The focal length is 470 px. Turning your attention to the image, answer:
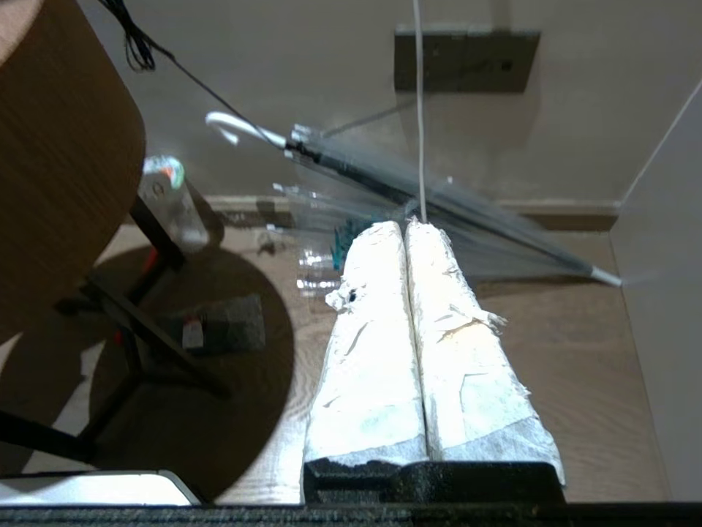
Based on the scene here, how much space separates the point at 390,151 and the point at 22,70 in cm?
53.0

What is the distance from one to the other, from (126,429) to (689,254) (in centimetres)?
87.9

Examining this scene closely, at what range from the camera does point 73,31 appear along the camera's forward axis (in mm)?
346

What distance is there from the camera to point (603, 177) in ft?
2.538

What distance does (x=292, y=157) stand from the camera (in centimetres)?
71.2

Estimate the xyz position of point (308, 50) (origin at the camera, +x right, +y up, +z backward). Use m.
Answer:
(-0.053, 0.273, -0.603)

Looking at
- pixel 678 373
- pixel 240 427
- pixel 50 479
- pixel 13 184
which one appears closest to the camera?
pixel 13 184

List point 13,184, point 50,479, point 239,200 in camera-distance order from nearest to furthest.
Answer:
point 13,184 → point 50,479 → point 239,200

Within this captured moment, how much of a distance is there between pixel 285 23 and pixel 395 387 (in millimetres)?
594

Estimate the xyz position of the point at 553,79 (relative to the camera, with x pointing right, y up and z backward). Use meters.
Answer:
(0.269, 0.243, -0.611)

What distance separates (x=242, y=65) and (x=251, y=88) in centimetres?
3.9

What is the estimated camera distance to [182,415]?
76.2 centimetres

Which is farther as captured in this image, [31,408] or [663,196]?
[31,408]

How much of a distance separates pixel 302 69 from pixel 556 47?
0.325 meters

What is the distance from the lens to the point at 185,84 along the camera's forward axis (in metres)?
0.667

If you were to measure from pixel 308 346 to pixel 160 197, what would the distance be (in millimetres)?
356

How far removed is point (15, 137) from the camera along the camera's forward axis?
0.977 feet

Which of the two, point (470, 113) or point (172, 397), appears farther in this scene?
point (172, 397)

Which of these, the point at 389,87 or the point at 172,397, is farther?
the point at 172,397

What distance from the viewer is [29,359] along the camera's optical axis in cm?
85.1

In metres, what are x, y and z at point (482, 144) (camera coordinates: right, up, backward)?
(0.207, 0.185, -0.727)

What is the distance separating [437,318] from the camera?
0.086m

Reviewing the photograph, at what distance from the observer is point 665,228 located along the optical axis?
68.0 cm
